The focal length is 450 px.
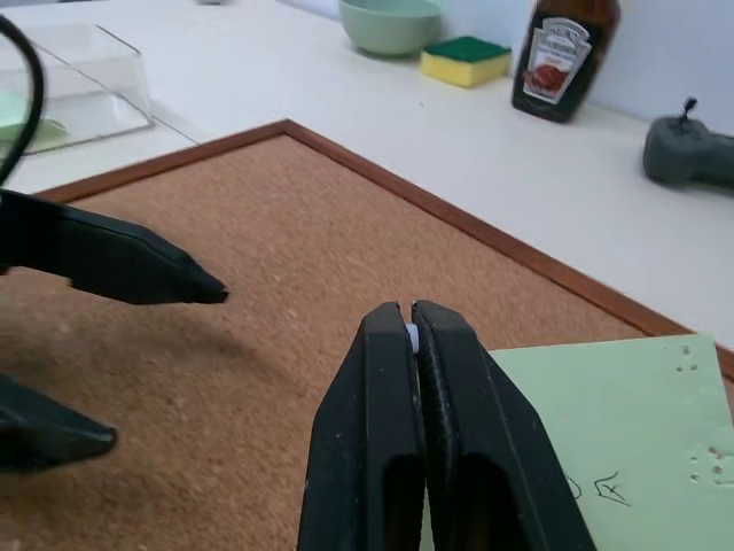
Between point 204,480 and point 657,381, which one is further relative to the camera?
point 204,480

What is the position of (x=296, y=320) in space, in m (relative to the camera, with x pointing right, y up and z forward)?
(-0.030, -0.021, 0.205)

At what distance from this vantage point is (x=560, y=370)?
0.341 ft

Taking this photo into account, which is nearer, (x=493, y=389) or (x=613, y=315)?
(x=493, y=389)

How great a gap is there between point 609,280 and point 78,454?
0.27 metres

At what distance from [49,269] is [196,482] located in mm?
94

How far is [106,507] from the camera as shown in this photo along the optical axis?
13.8 centimetres

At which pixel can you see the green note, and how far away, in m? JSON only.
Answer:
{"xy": [619, 426], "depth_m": 0.099}

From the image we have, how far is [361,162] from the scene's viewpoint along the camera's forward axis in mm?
323

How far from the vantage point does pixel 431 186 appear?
33.7 cm

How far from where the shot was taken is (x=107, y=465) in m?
0.15

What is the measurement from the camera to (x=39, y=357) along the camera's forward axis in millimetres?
177

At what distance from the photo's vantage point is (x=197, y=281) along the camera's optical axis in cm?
15.8

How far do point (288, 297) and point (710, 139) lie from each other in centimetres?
36.7

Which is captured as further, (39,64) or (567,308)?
(567,308)

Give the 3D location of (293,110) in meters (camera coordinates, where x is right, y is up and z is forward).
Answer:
(-0.064, 0.153, 0.419)

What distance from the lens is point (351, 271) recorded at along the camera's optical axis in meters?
0.23

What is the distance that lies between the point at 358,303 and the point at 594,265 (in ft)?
0.53
